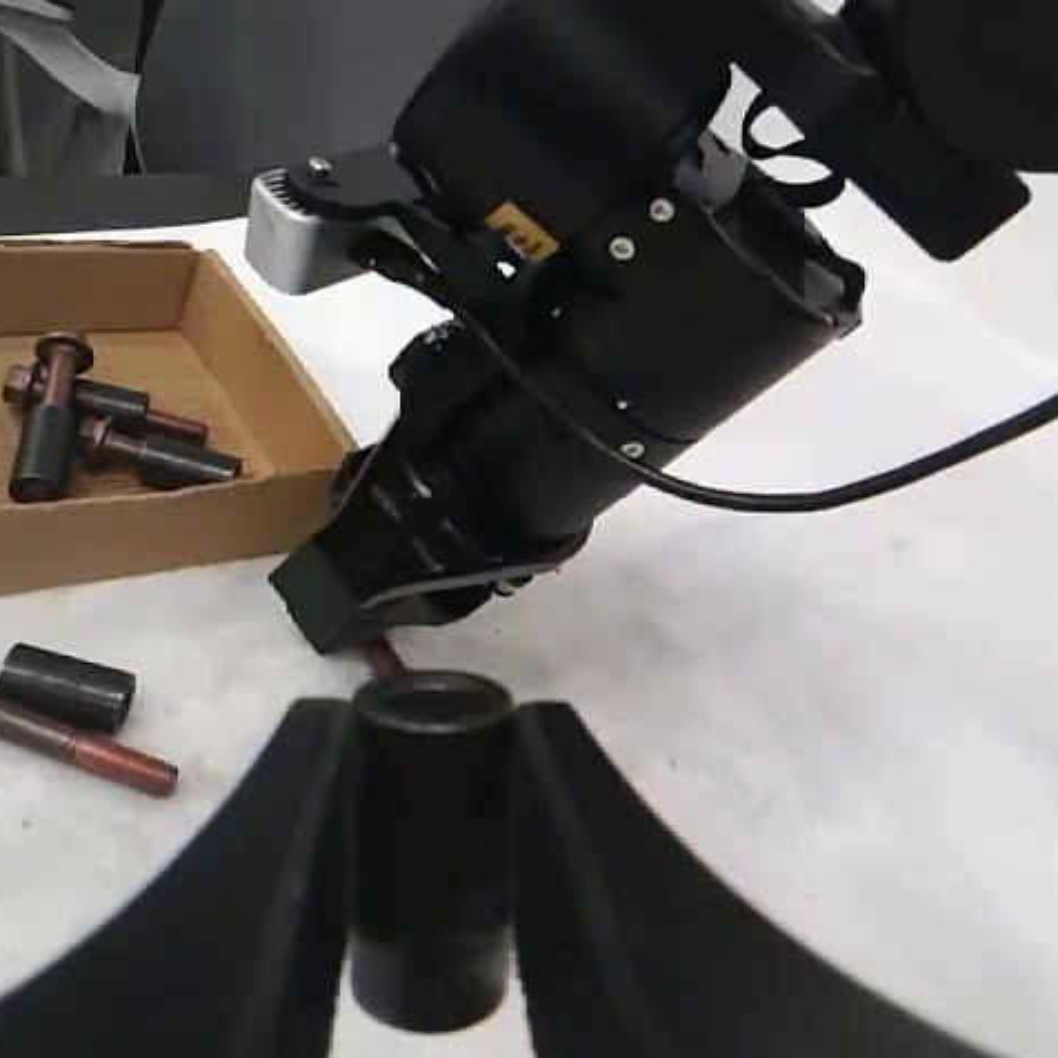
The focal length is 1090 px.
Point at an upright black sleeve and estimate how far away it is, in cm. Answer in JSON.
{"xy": [425, 887], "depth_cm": 10.2}
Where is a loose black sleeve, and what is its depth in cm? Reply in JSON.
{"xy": [65, 681], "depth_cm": 30.1}
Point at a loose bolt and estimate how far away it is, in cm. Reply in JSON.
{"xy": [36, 727], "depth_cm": 29.2}
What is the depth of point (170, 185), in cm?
62.0
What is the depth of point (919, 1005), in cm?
30.5
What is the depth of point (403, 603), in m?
0.330
